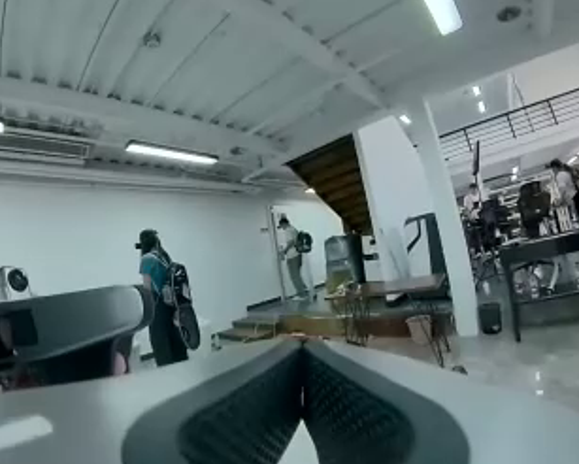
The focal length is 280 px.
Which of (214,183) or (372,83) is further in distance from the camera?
(214,183)

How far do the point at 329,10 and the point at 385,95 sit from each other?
1542 mm

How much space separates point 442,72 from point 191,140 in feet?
10.895

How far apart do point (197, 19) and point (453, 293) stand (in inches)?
134.40

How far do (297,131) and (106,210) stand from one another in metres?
3.068

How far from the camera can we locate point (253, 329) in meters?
4.653

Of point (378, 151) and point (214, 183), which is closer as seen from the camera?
point (378, 151)

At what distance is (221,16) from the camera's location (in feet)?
5.683

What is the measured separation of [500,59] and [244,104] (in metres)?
2.920

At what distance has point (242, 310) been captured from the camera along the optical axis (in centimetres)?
532.3

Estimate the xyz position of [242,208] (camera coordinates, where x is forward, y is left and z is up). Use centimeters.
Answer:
(570.0, 95.1, 46.5)

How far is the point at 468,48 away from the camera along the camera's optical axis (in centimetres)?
229.6

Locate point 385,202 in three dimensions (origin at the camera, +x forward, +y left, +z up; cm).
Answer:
(364.8, -128.1, 37.9)

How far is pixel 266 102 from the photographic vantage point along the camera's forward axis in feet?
10.226

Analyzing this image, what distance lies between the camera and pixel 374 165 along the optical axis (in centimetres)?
365.8

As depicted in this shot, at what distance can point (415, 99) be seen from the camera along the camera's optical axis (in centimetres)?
285.2

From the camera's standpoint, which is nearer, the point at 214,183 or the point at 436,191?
the point at 436,191

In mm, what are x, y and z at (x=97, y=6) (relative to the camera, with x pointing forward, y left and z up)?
(1385, 1334, 1455)

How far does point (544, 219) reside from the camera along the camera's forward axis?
8.761ft

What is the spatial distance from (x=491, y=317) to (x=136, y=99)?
424.2 centimetres

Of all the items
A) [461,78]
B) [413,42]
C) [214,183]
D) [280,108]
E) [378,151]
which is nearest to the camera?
[413,42]

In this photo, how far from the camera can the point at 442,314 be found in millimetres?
2782

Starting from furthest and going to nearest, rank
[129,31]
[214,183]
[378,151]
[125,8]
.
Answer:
[214,183] → [378,151] → [129,31] → [125,8]
